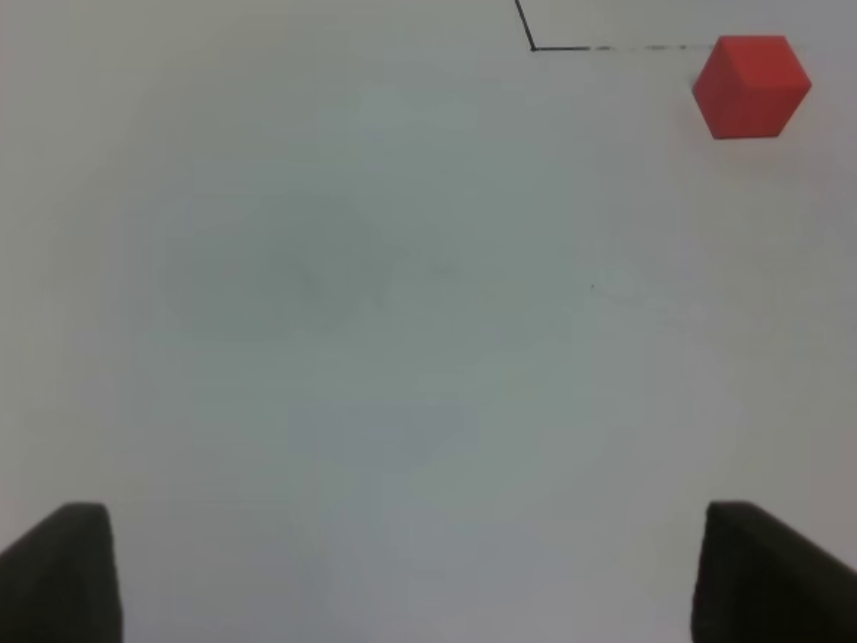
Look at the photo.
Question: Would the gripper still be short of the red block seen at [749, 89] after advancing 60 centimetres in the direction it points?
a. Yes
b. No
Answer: b

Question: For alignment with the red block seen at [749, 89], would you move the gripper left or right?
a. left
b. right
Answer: b

